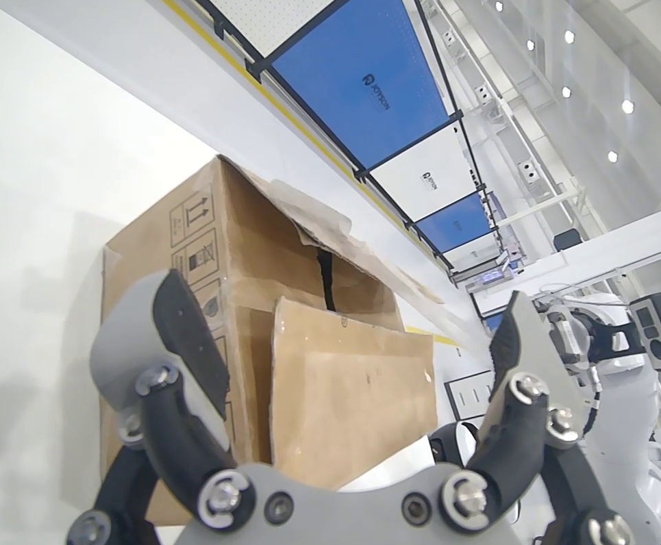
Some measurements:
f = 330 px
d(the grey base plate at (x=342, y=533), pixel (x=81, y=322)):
30.5 cm
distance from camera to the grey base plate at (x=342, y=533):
5.4 cm
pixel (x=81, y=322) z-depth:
27.5 cm
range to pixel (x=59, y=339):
25.8 cm
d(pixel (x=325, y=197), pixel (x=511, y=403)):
253.3 cm
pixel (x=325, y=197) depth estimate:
253.1 cm
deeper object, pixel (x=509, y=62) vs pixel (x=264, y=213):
pixel (x=509, y=62)
